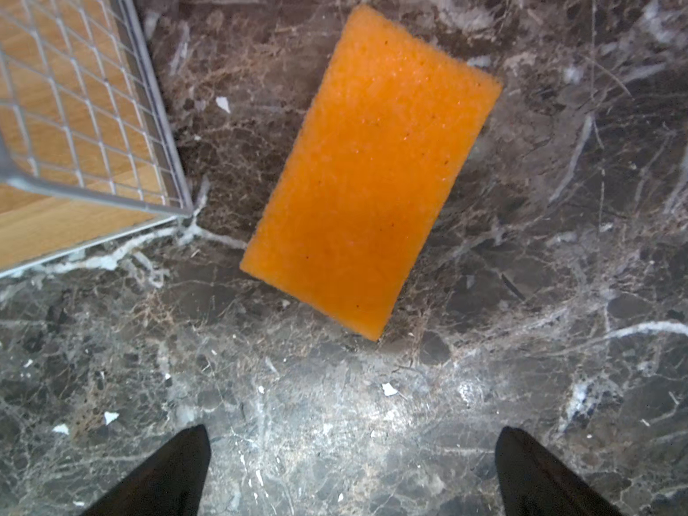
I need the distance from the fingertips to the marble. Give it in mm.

156

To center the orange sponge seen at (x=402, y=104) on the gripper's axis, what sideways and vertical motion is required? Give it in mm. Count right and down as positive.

(25, -90)

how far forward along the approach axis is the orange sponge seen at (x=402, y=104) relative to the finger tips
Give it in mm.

82

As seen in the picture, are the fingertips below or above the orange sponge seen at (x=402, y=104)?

below

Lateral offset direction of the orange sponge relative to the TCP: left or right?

right

